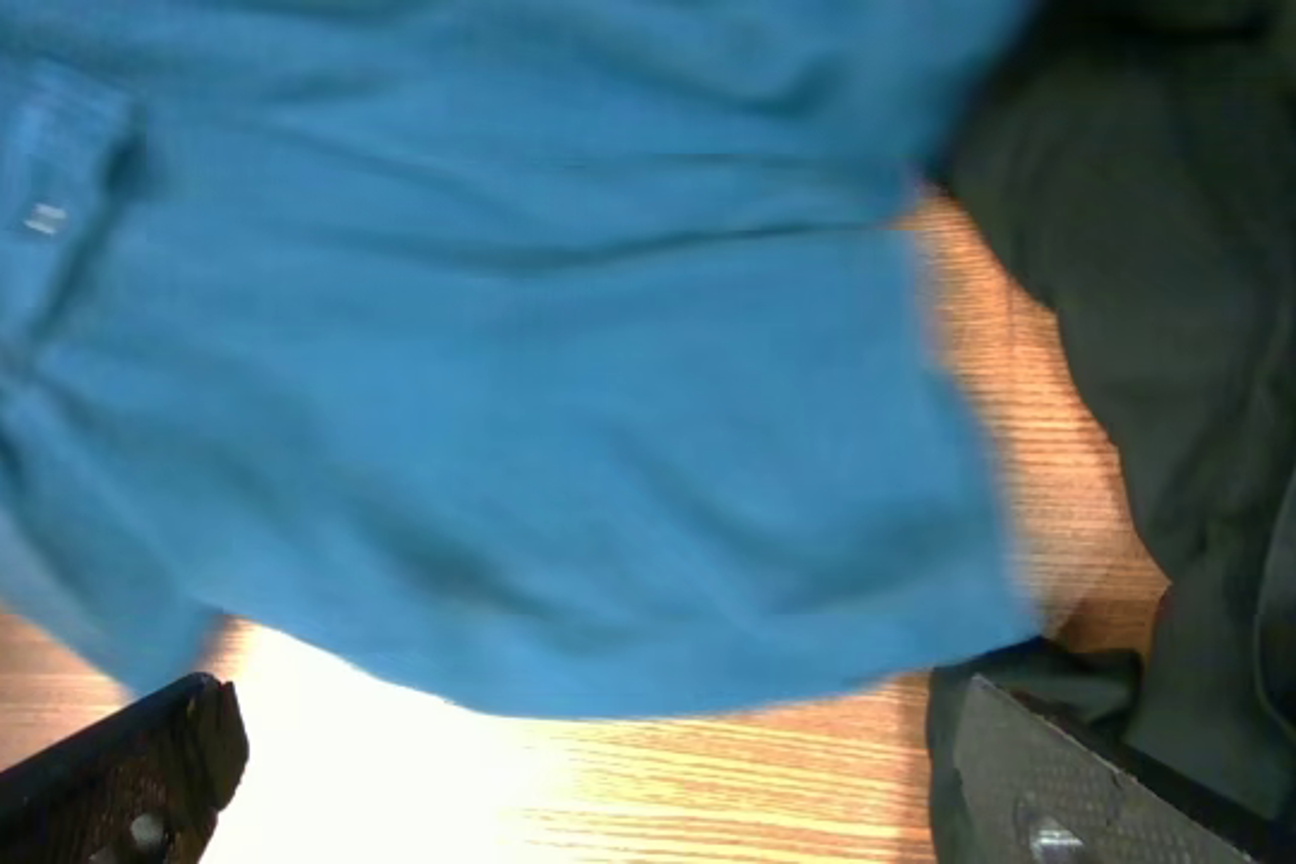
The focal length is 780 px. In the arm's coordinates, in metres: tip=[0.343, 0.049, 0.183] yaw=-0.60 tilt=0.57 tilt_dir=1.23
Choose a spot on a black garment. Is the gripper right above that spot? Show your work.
Black garment: pixel (1160, 166)
Where the gripper would land: (689, 590)
Gap right in the image ≈ 0.156 m
Gap up in the image ≈ 0.141 m
Image right, in the arm's axes = (cos(yaw), sin(yaw)) = (cos(-0.60), sin(-0.60)) = (0.825, -0.565)
Image up, in the arm's axes = (-sin(yaw), cos(yaw)) = (0.565, 0.825)
Move = gap right · image right + gap up · image up = 0.156 · (0.825, -0.565) + 0.141 · (0.565, 0.825) = (0.208, 0.028) m
Target = tip + move = (0.343, 0.049) + (0.208, 0.028) = (0.551, 0.077) m
Distance to move = √(0.208² + 0.028²) = 0.210 m
Lined up (within 0.02 m)? 0.210 ≥ 0.02, so no
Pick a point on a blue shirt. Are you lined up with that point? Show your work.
Blue shirt: pixel (380, 327)
Where the gripper would land: (689, 590)
Gap right in the image ≈ -0.124 m
Gap up in the image ≈ 0.101 m
Image right, in the arm's axes = (cos(yaw), sin(yaw)) = (cos(-0.60), sin(-0.60)) = (0.825, -0.565)
Image up, in the arm's axes = (-sin(yaw), cos(yaw)) = (0.565, 0.825)
Move = gap right · image right + gap up · image up = -0.124 · (0.825, -0.565) + 0.101 · (0.565, 0.825) = (-0.045, 0.153) m
Target = tip + move = (0.343, 0.049) + (-0.045, 0.153) = (0.298, 0.202) m
Distance to move = √((-0.045)² + 0.153²) = 0.159 m
Lined up (within 0.02 m)? 0.159 ≥ 0.02, so no
